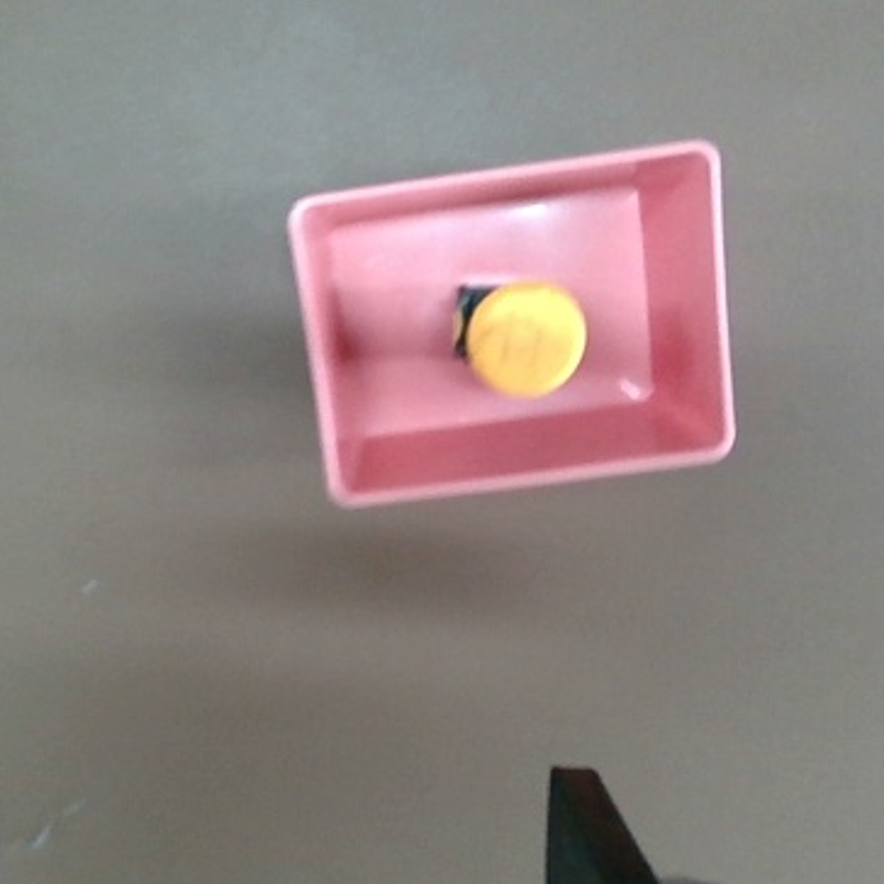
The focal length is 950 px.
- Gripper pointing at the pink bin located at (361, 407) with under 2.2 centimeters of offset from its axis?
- No
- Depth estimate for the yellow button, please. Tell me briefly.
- It's 31.5 centimeters away.
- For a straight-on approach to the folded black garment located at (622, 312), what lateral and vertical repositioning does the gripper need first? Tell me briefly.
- I can't find the folded black garment in this picture.
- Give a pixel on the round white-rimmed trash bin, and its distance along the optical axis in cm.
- There isn't a round white-rimmed trash bin in this view.
